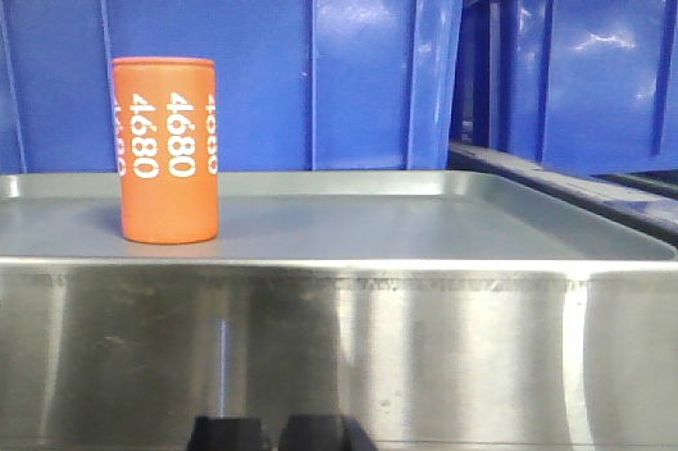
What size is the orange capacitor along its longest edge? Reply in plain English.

It comes to about 8.0 cm.

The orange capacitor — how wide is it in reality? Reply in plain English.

Somewhere near 4.4 cm.

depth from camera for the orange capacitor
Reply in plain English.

Roughly 27.6 cm.

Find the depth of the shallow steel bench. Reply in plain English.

Close to 19.2 cm.

